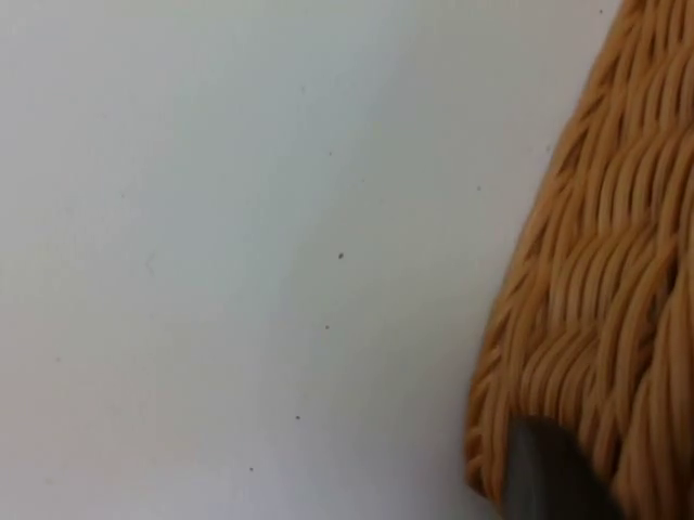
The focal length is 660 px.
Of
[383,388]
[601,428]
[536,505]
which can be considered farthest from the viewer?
[383,388]

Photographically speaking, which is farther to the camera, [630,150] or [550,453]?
[630,150]

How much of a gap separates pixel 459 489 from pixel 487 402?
0.085ft

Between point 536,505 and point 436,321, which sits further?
point 436,321

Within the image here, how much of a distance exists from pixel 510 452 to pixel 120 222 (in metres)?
0.08

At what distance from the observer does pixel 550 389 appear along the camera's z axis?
12.8 cm

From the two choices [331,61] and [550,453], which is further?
[331,61]

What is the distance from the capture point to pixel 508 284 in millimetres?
155

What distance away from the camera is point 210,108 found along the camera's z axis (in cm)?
11.6

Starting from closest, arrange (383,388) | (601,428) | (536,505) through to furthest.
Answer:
(536,505) < (601,428) < (383,388)

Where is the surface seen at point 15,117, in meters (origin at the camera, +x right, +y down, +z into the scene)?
(-0.051, -0.024, 0.103)

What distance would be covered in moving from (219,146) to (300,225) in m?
0.02

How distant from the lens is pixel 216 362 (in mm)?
121

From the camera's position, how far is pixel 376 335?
5.57 inches

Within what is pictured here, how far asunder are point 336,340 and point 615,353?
0.05 metres

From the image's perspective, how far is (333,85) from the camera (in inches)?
5.15

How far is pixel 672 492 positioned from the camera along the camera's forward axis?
0.11m

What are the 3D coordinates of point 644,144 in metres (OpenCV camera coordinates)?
(0.062, -0.027, 0.142)

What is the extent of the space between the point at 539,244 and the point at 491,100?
35 millimetres

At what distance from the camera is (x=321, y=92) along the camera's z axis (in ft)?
0.42

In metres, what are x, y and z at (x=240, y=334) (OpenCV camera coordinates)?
(-0.021, 0.012, 0.123)

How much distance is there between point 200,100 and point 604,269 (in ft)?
0.27

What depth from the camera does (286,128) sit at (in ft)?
0.41
